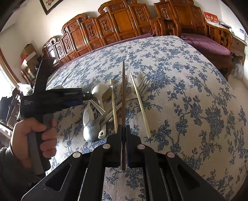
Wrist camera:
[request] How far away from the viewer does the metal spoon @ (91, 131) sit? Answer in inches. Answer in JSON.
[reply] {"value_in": 7.1}
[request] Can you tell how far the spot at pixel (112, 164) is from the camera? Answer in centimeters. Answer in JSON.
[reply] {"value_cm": 6.4}
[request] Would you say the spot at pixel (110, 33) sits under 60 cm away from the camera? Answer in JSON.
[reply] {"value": false}
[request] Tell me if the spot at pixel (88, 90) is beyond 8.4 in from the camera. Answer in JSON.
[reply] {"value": true}
